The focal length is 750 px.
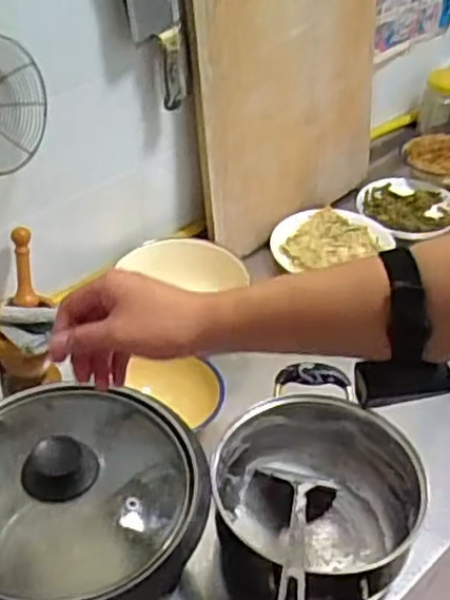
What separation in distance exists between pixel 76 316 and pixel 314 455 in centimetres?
43.4

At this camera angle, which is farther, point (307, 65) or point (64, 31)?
point (307, 65)

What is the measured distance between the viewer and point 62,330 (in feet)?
1.876

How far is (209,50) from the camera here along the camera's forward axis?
989 millimetres

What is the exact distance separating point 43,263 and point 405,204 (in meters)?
0.623

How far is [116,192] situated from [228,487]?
1.402 feet

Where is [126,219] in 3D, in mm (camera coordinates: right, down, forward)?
(-144, -117, 1095)

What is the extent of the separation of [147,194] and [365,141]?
0.486 metres

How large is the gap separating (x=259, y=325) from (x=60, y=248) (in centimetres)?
63.4

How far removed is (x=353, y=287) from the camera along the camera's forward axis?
1.731 feet

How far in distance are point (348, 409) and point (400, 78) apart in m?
0.761

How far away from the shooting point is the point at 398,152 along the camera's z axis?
4.677 ft

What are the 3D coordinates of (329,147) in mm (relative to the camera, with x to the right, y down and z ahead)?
(172, -252, 1243)

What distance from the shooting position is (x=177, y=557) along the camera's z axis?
2.233 feet

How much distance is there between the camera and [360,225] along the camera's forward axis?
48.45 inches

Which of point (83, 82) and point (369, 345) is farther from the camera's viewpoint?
point (83, 82)

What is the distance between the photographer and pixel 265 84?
1077 millimetres

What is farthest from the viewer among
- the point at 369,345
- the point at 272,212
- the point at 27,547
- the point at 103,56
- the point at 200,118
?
the point at 272,212

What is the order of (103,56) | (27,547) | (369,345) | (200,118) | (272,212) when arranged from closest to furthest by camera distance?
(369,345) < (27,547) < (103,56) < (200,118) < (272,212)

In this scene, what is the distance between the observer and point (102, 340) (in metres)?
0.547

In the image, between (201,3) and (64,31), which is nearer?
(64,31)

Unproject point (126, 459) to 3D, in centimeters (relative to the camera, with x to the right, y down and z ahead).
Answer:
(-11.2, 18.1, 85.8)

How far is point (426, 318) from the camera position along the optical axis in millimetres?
511
